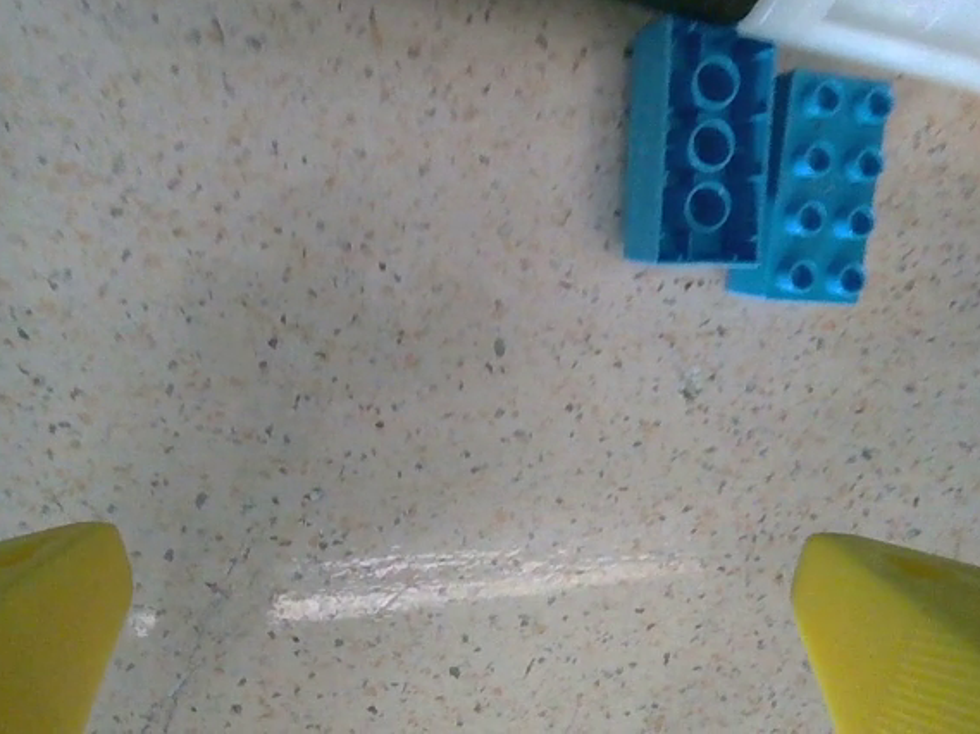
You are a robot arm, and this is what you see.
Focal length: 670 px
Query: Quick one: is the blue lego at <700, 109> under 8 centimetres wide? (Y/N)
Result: Y.
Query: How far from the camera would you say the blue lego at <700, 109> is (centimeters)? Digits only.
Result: 17.4
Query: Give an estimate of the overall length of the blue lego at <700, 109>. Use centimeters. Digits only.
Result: 6.1
